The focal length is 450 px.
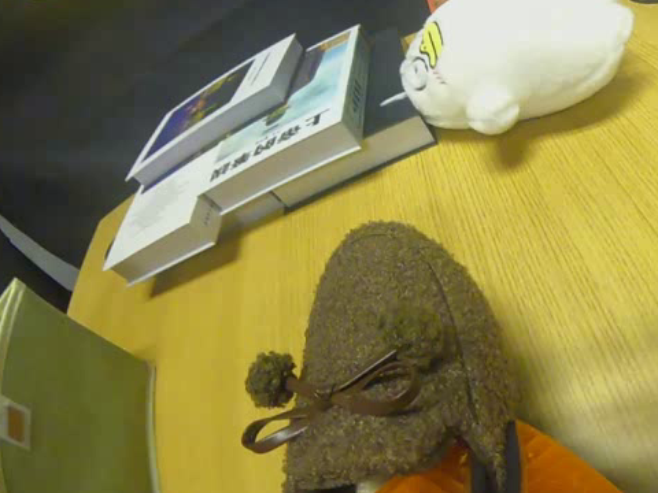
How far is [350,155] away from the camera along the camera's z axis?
0.38 m

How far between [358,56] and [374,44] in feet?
0.26

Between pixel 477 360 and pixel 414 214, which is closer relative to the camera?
pixel 477 360

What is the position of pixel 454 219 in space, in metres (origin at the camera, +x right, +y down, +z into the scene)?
(0.085, -0.021, 0.300)

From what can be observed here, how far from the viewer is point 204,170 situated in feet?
1.46

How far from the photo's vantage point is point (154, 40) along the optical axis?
25.65 inches

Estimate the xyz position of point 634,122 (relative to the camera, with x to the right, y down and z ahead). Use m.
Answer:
(0.208, -0.107, 0.255)

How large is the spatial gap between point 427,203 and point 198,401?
0.884ft

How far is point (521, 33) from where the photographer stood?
0.839 feet

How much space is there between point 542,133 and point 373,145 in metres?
0.14

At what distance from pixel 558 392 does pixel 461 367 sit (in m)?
0.10

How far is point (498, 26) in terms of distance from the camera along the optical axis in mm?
266

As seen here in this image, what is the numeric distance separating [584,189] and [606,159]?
0.03 meters

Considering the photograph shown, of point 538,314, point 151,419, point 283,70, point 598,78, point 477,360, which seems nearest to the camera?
point 477,360

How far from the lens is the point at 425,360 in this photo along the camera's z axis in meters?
0.13

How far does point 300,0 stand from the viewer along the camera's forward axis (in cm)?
60.0

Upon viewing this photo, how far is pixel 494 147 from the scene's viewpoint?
0.32 metres

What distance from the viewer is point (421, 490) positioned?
10.2cm

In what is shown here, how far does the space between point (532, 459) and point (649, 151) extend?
247mm

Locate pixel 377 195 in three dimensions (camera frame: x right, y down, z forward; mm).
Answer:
(39, -48, 364)

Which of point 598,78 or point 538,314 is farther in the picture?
point 598,78

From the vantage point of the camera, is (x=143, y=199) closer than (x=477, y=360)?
No

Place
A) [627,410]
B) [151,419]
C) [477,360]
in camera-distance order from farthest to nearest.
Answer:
[151,419] > [627,410] > [477,360]
